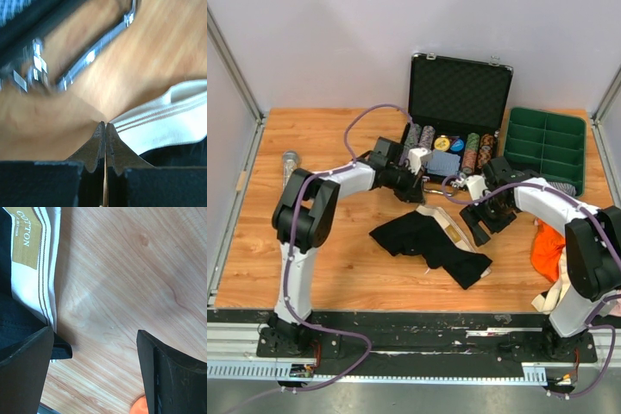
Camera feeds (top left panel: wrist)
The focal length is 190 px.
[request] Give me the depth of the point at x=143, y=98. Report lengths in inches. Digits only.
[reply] 6.7
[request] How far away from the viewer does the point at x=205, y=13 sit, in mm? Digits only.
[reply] 192
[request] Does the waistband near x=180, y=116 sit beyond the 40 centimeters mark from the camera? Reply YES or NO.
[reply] NO.
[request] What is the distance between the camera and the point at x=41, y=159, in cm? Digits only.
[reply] 13.9
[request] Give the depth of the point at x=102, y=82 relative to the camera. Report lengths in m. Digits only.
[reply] 0.153
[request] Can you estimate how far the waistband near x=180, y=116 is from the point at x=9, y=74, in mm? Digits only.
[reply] 141
